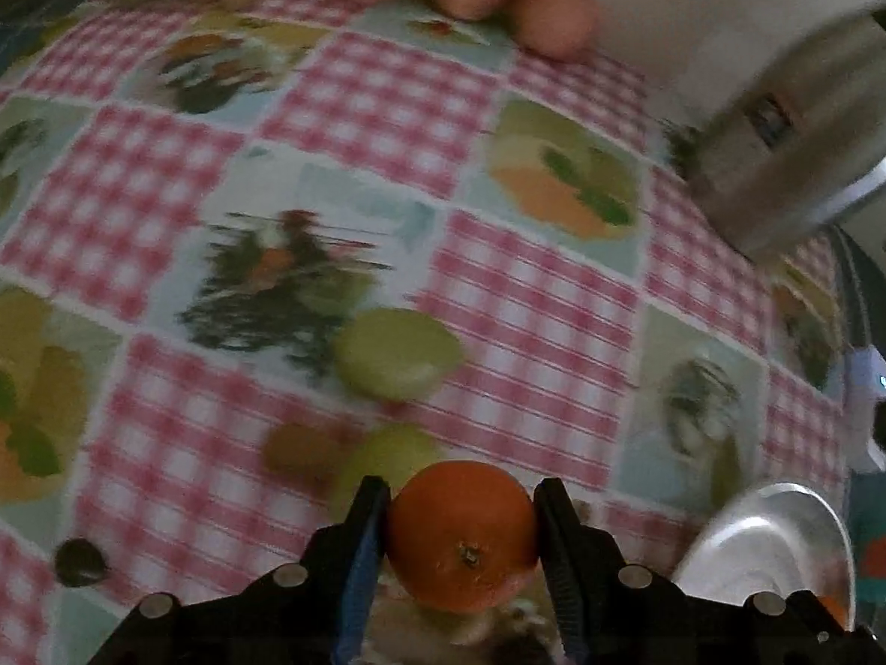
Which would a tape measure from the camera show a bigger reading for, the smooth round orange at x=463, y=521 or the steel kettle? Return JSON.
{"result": "the steel kettle"}
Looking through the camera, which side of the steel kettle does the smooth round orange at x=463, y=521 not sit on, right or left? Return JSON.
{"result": "right"}
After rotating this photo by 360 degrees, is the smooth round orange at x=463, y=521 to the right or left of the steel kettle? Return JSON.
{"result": "left"}
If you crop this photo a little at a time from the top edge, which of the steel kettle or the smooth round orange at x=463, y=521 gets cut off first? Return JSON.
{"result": "the steel kettle"}
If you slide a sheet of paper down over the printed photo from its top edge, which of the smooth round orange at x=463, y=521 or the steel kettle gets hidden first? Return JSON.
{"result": "the steel kettle"}
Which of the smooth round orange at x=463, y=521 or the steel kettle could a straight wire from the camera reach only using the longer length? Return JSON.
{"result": "the steel kettle"}
